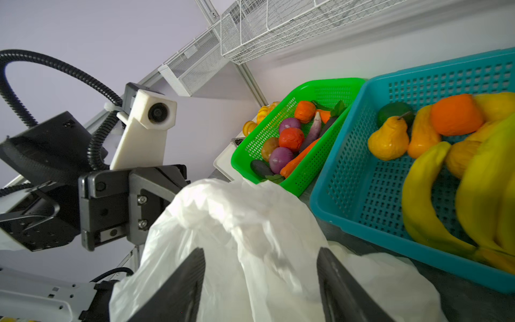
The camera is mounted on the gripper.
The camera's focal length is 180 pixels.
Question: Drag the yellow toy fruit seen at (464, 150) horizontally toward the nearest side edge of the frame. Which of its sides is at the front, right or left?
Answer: right

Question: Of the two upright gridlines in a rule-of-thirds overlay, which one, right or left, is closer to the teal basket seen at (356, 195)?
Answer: right

